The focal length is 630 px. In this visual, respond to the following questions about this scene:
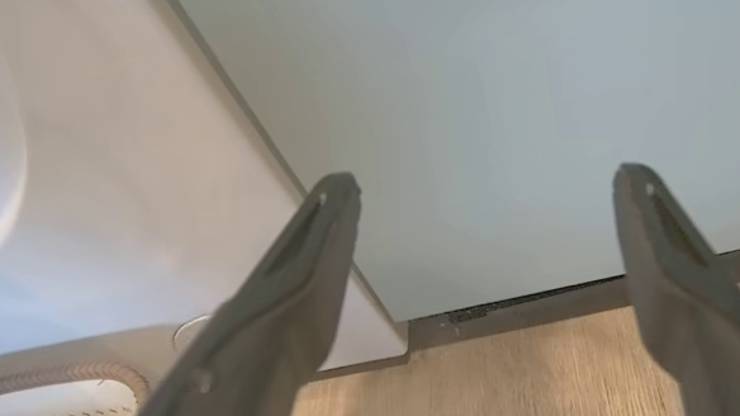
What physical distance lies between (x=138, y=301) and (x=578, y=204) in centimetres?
31.6

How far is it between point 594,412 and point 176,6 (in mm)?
410

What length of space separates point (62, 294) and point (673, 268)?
1.563 ft

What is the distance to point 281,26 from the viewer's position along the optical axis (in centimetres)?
29.6

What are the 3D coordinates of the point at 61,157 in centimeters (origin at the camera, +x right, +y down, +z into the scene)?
(-16.8, -2.9, 37.4)

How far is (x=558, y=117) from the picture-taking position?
1.081 feet

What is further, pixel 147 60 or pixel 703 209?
pixel 703 209

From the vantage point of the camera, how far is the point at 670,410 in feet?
1.502

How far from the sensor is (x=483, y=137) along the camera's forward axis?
34.4 centimetres

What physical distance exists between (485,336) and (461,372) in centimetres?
3.6

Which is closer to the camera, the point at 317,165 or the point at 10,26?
the point at 10,26

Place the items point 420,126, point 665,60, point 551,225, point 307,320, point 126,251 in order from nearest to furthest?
point 307,320 < point 665,60 < point 420,126 < point 551,225 < point 126,251

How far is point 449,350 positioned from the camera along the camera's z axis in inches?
22.25

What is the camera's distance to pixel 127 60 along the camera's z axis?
0.319 m

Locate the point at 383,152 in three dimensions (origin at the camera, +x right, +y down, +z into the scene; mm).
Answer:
(8, -31, 357)

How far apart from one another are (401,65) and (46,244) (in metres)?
0.269

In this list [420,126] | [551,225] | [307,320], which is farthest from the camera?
[551,225]

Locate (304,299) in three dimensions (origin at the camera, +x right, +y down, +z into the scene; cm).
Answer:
(-0.8, 1.2, 8.8)

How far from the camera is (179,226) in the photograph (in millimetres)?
418

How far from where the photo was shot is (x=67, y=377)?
511mm

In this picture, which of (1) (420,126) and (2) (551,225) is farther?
(2) (551,225)

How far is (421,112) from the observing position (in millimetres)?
333

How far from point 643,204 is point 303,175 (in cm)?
29.7
